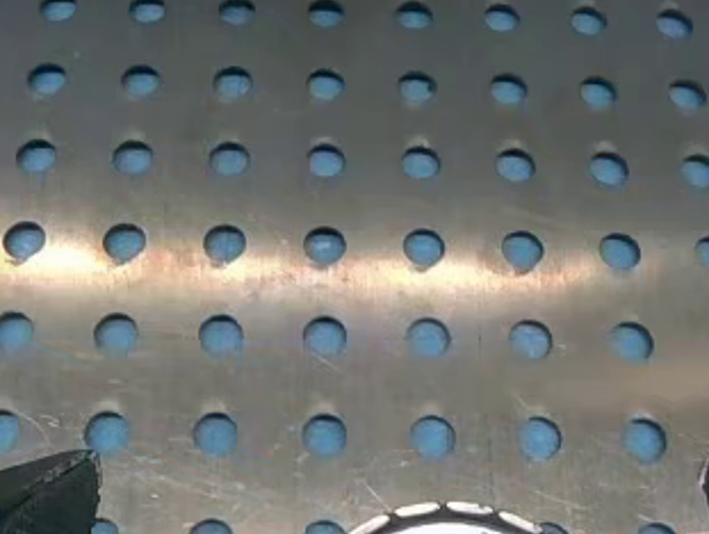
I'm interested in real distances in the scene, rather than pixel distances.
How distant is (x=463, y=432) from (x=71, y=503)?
3.85 inches

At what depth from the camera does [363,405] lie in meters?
0.17

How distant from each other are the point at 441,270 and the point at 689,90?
7.9cm

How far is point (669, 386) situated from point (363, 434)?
0.06 metres

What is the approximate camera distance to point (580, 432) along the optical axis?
177 mm

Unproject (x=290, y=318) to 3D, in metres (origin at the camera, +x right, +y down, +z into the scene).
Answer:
(-0.013, 0.011, 0.182)

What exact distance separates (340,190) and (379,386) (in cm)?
4.5

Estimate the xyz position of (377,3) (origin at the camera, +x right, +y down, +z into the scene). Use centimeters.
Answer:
(0.5, -6.2, 22.4)

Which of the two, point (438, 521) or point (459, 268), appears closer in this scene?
point (438, 521)

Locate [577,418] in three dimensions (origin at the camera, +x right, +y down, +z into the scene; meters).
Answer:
(0.044, 0.030, 0.179)

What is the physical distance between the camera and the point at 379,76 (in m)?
0.21

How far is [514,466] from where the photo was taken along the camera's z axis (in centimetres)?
17.2

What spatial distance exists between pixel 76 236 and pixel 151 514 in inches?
2.41

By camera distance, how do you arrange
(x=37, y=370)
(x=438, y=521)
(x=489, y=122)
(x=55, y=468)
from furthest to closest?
(x=489, y=122)
(x=37, y=370)
(x=438, y=521)
(x=55, y=468)

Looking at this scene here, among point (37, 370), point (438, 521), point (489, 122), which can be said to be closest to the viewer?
point (438, 521)

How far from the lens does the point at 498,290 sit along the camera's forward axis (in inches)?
7.50

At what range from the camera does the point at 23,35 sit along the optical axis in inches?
8.27

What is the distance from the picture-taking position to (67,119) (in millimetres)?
200

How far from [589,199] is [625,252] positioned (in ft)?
0.05

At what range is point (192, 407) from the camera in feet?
0.56

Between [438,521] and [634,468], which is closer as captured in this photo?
[438,521]

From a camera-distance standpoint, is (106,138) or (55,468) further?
(106,138)

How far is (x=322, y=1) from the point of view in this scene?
223 mm
